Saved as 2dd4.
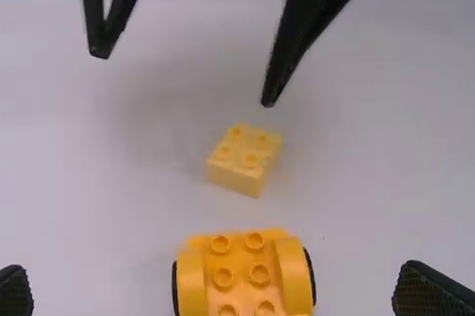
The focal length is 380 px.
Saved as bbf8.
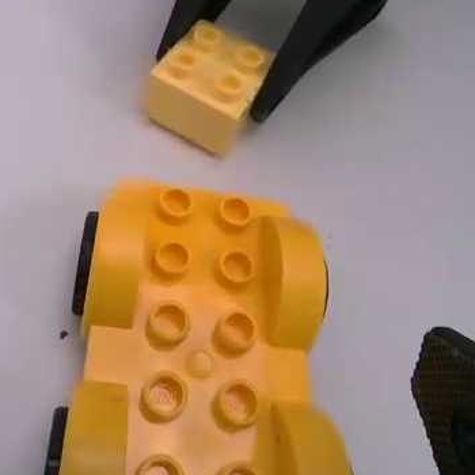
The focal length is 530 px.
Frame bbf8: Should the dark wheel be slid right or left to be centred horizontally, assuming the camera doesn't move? right
